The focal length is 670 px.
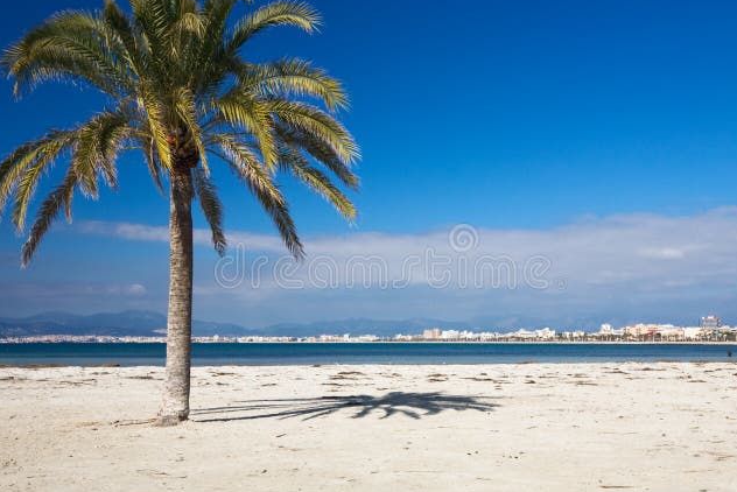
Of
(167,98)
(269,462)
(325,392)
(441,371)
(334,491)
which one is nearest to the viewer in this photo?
(334,491)

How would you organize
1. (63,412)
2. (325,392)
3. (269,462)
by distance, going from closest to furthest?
(269,462) → (63,412) → (325,392)

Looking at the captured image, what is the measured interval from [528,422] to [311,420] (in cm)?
462

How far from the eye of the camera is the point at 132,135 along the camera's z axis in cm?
1367

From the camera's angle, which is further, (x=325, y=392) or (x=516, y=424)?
(x=325, y=392)

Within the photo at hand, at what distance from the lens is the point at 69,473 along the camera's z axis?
9064mm

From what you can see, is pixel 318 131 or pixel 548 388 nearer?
pixel 318 131

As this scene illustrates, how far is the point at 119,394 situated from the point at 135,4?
42.6 ft

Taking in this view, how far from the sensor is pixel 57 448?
11193 millimetres

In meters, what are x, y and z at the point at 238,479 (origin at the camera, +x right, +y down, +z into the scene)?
(-1.66, 3.00, 8.64)

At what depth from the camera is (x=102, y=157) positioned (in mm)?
12814

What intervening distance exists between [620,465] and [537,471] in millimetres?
1292

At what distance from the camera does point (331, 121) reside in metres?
13.5

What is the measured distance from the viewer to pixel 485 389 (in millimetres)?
22440

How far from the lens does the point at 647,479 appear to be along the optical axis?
8193mm

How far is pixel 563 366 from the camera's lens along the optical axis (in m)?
39.8

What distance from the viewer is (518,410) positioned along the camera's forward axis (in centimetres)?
1612

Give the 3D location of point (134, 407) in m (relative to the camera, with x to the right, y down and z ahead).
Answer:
(-5.99, 4.15, 17.42)

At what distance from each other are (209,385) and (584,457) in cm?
1776

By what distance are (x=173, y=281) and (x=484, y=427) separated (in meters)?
6.93

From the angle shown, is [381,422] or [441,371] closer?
[381,422]

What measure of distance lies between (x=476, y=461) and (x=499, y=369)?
28.3 m

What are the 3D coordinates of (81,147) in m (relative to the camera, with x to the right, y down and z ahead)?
(-5.05, -1.73, 12.05)
